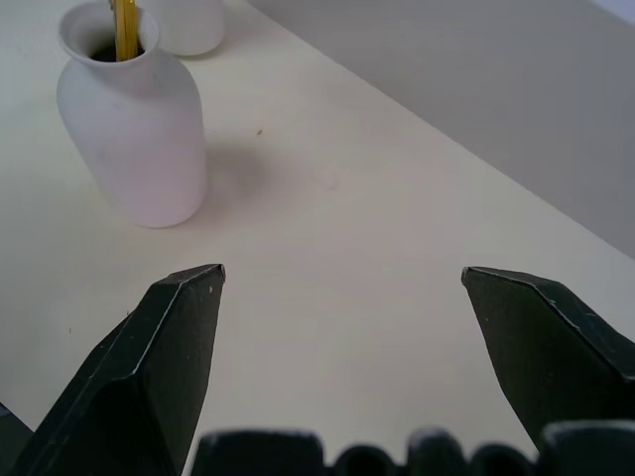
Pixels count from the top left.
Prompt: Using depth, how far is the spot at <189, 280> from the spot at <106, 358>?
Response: Just about 2.4 cm.

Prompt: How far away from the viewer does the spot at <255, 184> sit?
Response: It's roughly 34.2 cm from the lens.

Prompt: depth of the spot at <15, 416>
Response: It's roughly 24.0 cm from the lens.

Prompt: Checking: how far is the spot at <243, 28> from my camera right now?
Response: Maybe 42.9 cm.

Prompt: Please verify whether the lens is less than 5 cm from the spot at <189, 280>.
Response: no

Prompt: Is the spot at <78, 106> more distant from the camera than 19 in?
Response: no

